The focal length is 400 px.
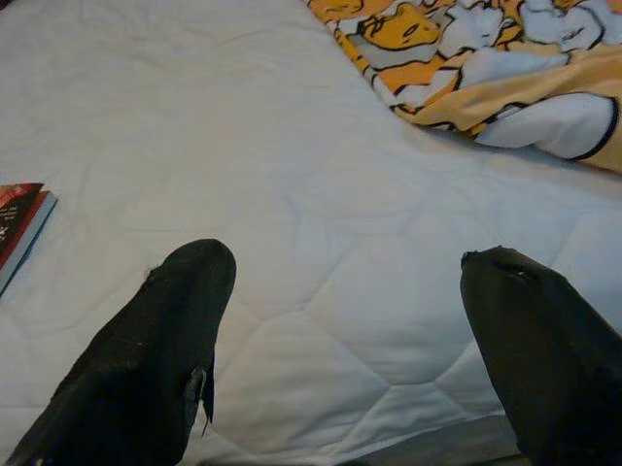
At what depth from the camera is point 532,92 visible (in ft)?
1.20

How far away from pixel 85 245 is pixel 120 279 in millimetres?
65

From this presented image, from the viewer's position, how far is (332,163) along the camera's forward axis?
16.59 inches

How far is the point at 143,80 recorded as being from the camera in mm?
615

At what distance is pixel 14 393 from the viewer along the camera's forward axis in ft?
0.98

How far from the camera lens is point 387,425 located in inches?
12.63

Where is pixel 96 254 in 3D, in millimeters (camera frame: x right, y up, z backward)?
(-206, -20, -371)

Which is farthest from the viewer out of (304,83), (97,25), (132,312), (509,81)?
(97,25)

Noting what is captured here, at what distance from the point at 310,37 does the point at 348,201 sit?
392 millimetres

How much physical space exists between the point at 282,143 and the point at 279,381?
0.27 meters

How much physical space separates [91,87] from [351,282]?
0.55 metres

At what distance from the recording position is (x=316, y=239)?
35.7cm

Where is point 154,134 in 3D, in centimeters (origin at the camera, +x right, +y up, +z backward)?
(-20.6, 12.7, -50.2)

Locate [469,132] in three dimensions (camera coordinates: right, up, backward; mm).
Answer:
(154, 102, -393)

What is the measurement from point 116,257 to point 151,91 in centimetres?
32.4

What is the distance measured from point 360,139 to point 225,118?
0.595 feet

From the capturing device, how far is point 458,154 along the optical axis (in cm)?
40.2

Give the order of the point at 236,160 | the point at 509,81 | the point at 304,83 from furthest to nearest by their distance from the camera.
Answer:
the point at 304,83, the point at 236,160, the point at 509,81

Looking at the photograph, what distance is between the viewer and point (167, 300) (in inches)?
2.74

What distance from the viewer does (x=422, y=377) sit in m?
0.32

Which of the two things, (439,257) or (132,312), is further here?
(439,257)

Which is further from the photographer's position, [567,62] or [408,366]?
[567,62]

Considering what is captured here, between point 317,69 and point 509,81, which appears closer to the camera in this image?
point 509,81
